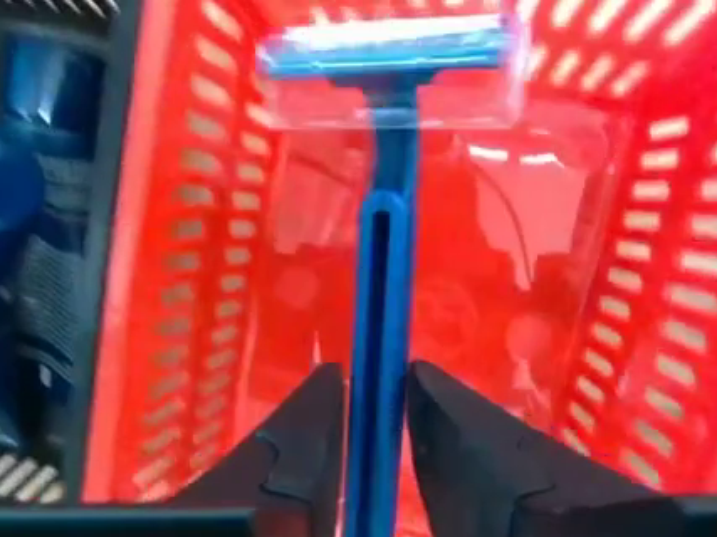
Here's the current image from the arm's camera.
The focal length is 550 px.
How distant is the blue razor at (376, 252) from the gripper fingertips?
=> 29 mm.
